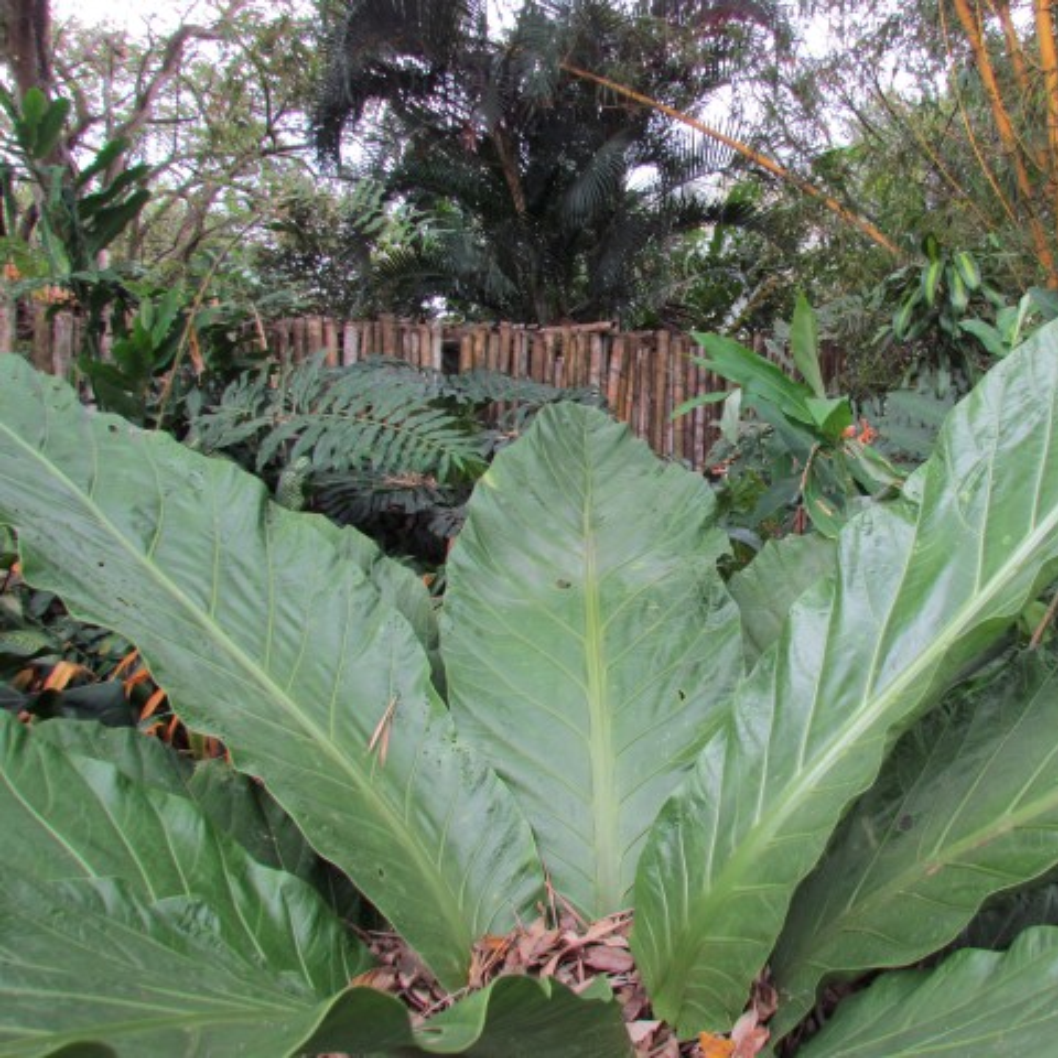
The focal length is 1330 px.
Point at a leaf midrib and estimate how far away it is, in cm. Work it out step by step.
Location: (600, 717)
Endpoints: (587, 439), (609, 907)
Size in the image = √((609 - 587)² + (907 - 439)²) = 469 px
Actual size ≈ 53.6 cm
Distance = focal length × actual size / size in the image = 1330 × 53.6 / 469 = 152.0 cm
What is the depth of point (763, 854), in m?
1.386
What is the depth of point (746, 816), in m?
1.413
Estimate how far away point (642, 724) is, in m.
1.536
